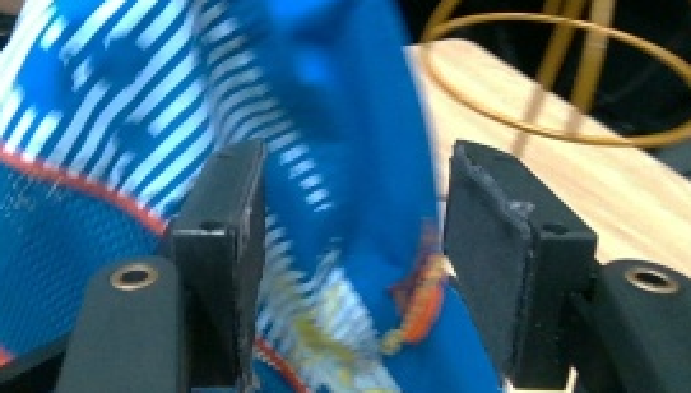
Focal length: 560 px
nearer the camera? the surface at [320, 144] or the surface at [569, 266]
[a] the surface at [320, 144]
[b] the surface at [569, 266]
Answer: [b] the surface at [569, 266]
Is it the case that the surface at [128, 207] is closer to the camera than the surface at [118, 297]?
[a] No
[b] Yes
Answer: [a] No
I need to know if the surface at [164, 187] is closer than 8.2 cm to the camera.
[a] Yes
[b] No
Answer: [b] No
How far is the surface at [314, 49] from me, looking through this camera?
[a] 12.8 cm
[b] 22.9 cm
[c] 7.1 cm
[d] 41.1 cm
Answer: [a] 12.8 cm
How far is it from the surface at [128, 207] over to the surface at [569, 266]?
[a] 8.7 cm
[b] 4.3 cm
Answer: [a] 8.7 cm
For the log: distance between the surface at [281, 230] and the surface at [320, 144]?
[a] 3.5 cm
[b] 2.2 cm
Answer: [b] 2.2 cm
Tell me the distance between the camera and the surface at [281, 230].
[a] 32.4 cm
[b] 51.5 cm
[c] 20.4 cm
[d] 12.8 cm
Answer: [d] 12.8 cm
